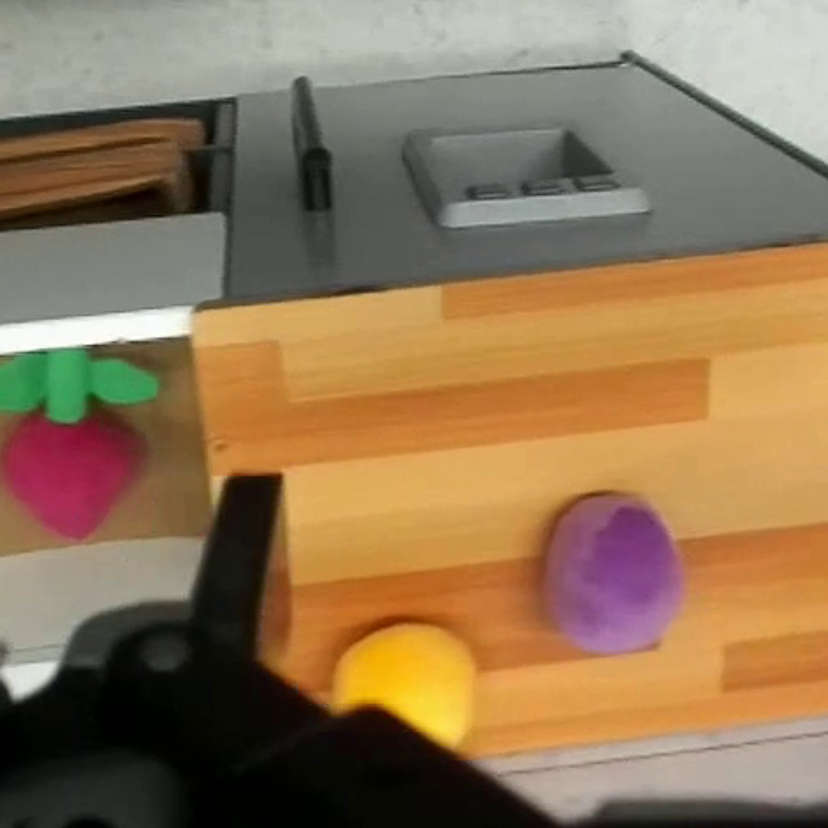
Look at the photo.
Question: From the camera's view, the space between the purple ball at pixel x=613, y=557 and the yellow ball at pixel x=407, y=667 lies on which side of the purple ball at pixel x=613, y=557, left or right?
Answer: left

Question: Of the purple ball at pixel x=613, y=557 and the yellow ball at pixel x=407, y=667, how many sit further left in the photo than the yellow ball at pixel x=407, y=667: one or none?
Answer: none

